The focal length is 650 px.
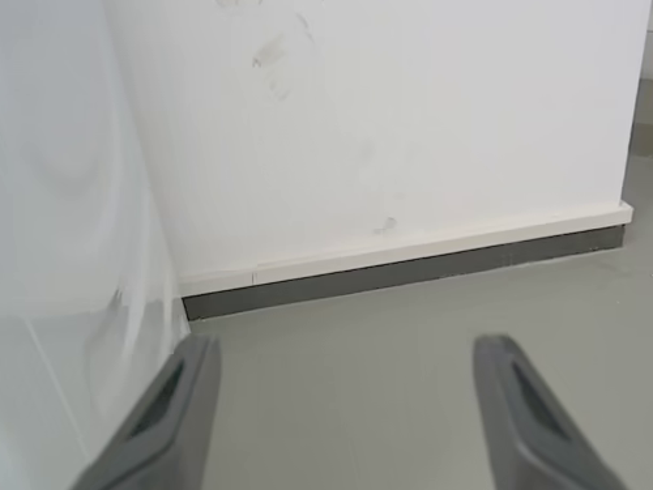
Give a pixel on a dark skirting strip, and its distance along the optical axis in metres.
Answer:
(406, 268), 0.987 metres

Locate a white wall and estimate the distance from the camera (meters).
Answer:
(395, 47), 0.836 meters

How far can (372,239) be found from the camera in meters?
0.959

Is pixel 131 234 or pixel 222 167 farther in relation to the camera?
pixel 222 167

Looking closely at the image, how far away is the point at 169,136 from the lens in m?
0.859

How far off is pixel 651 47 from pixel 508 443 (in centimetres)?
161.1

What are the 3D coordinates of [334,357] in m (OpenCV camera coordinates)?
(0.010, 0.153, 0.874)

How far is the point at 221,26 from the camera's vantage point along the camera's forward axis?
805mm

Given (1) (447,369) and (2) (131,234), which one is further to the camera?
(1) (447,369)

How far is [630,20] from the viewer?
85.2 cm

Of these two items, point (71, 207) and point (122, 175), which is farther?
point (122, 175)

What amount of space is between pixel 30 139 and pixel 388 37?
54.2 cm

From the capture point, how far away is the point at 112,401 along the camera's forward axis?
17.71 inches

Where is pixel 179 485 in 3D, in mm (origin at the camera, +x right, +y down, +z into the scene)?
(-20, 33, 86)

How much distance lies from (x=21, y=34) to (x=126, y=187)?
0.805ft

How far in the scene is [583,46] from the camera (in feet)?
2.820

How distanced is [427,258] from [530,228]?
15.9 cm

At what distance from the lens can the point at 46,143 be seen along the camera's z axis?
42.1 centimetres

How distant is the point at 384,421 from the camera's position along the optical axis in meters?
0.759
